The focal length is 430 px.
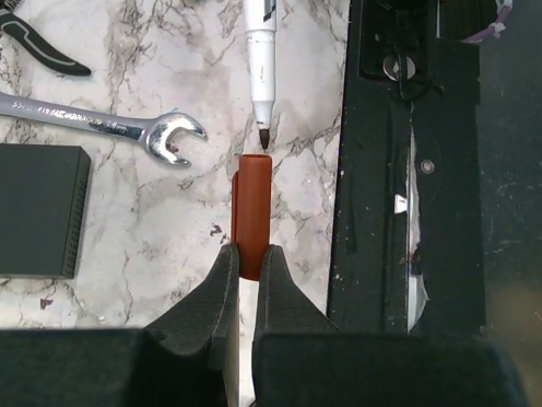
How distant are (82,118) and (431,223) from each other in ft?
0.991

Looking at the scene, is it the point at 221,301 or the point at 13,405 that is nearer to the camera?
the point at 13,405

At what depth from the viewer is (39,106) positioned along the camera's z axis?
356 mm

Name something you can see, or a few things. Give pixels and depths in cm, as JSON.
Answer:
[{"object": "red marker cap", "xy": [251, 214], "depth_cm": 13.9}, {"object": "black base rail", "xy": [402, 154], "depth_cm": 37.2}]

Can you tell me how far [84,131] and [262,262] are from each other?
287 millimetres

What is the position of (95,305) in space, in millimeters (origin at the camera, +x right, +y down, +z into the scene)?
(-130, 76, 318)

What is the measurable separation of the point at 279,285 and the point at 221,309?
20 mm

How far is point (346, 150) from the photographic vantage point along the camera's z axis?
37.1 centimetres

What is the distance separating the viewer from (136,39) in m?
0.389

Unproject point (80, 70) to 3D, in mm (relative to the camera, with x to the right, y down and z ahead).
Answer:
(-164, -114, 367)

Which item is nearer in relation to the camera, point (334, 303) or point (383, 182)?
point (334, 303)

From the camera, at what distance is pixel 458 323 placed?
0.328 metres

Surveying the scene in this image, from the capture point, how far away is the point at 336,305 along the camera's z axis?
330 millimetres

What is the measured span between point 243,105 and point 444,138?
0.180 meters

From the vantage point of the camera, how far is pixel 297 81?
0.388 meters

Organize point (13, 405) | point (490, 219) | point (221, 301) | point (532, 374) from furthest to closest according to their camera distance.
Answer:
point (490, 219) → point (532, 374) → point (221, 301) → point (13, 405)

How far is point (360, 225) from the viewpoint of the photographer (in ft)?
1.151

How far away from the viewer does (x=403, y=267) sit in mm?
342
